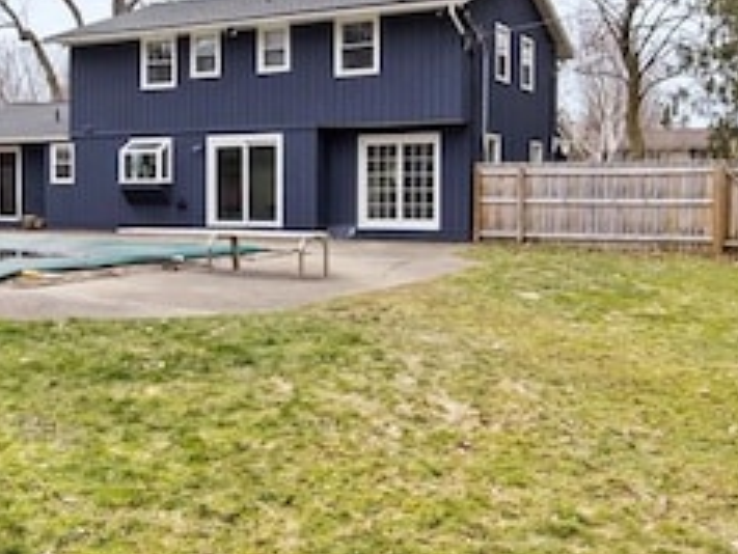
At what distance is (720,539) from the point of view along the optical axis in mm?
4461

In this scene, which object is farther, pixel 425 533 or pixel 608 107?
pixel 608 107

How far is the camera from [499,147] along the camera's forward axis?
21.9 m

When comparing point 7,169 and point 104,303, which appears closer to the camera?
point 104,303

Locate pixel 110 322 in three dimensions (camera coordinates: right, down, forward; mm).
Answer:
(-2120, 366, 8051)

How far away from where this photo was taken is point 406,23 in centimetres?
2013

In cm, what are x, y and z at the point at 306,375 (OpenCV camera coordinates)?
(-43, 62, 656)

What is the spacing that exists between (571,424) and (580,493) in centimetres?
112

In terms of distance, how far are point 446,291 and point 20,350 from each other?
17.7 ft

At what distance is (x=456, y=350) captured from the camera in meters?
7.69

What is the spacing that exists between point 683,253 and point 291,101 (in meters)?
8.09

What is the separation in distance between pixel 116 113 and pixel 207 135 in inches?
100

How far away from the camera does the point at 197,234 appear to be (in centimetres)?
1331

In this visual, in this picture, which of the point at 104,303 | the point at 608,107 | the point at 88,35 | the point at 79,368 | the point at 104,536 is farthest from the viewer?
the point at 608,107

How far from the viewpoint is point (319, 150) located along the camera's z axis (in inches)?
822

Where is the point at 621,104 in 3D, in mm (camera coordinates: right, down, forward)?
(11987, -8546, 51472)

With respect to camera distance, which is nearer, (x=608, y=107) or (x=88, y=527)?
(x=88, y=527)

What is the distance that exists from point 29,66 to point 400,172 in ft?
115

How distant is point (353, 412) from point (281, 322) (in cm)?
263

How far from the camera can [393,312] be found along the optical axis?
30.5 feet

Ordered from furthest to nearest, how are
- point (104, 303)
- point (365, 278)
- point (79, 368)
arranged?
point (365, 278), point (104, 303), point (79, 368)

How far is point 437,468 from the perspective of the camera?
505 centimetres

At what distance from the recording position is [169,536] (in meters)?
4.02
